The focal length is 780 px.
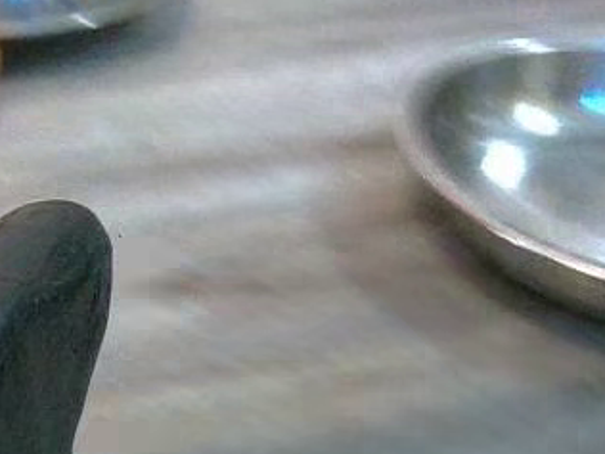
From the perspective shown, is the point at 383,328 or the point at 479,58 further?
the point at 479,58

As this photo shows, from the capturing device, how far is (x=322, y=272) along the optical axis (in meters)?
0.203

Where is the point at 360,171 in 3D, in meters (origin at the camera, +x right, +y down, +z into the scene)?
(0.018, -0.017, 0.236)

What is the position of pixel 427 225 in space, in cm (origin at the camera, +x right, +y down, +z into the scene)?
(3.5, -0.1, 21.8)

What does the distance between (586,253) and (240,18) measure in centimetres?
18.7

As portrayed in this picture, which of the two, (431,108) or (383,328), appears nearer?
(383,328)

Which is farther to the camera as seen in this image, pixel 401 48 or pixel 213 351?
pixel 401 48

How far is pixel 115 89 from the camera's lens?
278 mm

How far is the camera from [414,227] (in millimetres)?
217

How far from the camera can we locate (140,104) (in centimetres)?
27.0

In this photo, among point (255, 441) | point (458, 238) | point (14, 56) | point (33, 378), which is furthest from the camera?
point (14, 56)

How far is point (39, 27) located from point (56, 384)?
237mm

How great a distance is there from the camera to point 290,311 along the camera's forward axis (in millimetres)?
192

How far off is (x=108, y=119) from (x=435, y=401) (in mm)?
151

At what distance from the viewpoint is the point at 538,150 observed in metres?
0.247

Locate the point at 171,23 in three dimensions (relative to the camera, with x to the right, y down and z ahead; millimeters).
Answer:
(-55, -86, 325)

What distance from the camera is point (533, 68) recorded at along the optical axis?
25.2 centimetres

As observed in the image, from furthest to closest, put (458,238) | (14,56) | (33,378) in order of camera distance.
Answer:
(14,56) > (458,238) > (33,378)

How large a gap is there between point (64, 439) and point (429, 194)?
160 millimetres

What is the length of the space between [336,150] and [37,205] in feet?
0.525

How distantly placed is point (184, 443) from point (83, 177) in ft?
0.344

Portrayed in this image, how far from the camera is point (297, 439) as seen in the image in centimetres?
16.2

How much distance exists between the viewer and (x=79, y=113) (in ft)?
0.866
